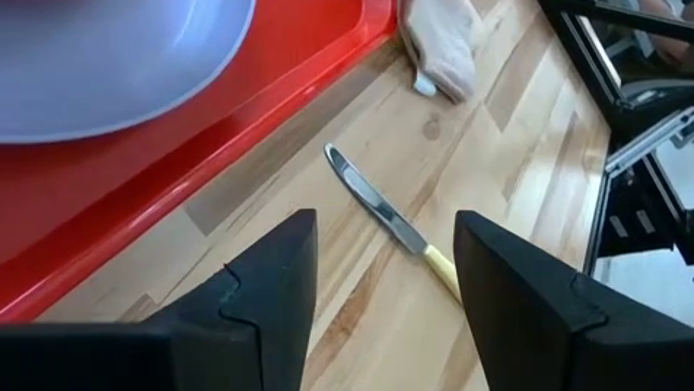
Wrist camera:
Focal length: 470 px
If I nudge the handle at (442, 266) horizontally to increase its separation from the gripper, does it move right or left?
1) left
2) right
2)
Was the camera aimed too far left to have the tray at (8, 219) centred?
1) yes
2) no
2)
